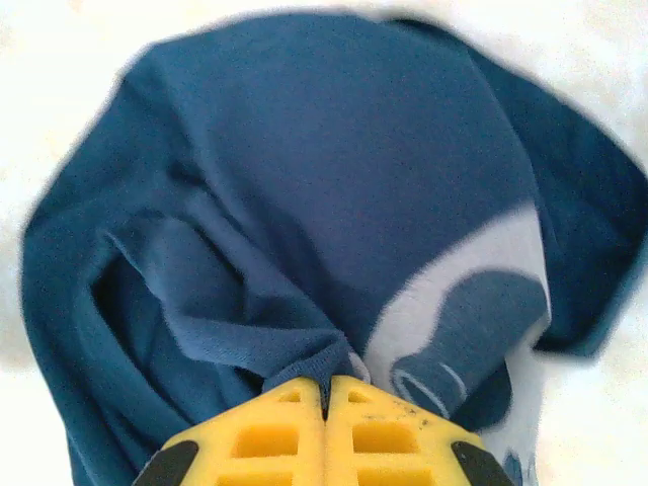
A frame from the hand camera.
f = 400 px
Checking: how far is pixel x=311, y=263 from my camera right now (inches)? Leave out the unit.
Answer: 7.7
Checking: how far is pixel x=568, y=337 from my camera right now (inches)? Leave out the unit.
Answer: 7.1
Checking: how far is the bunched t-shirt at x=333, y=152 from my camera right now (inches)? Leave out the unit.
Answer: 7.9
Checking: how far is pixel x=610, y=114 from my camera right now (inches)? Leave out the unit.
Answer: 7.7
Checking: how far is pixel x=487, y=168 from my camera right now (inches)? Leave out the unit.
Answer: 7.3
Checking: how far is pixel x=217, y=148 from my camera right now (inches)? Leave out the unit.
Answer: 8.6
